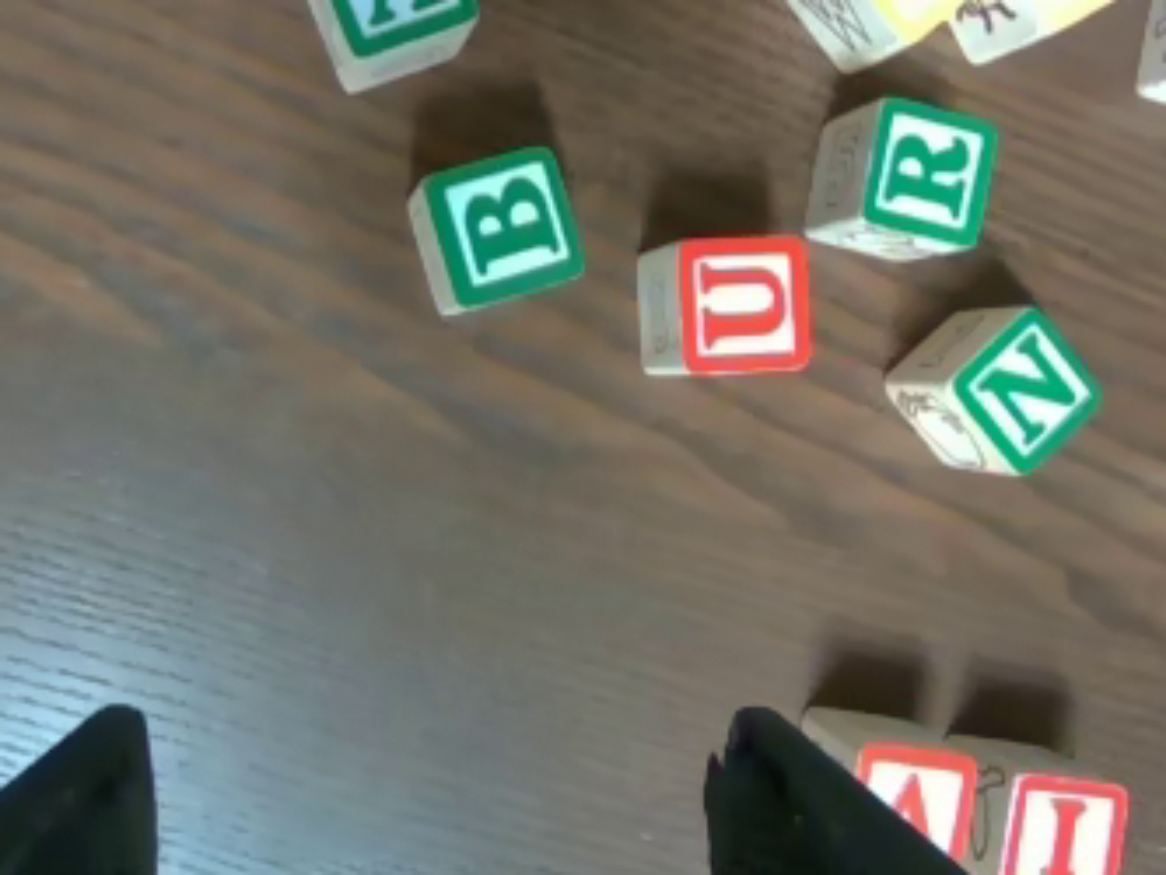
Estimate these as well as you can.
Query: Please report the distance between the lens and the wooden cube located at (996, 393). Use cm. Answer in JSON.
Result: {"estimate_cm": 26.2}
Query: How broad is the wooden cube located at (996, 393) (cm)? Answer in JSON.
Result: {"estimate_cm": 4.0}
